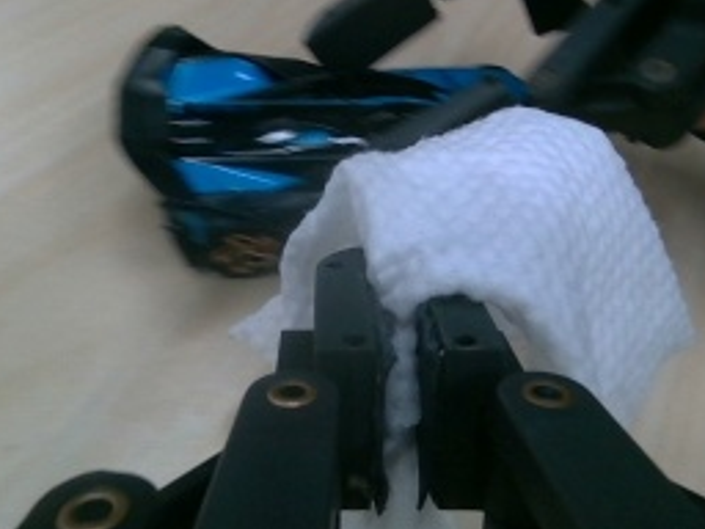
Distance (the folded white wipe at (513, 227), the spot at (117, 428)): 9.9 cm.
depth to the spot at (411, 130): 13.8 cm.
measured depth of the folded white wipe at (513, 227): 8.6 cm.
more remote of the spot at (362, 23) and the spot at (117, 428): The spot at (362, 23).
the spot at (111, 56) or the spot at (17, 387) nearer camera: The spot at (17, 387).
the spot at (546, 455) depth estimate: 5.7 cm.
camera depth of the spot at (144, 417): 13.5 cm.
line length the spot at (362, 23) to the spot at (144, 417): 12.8 cm.
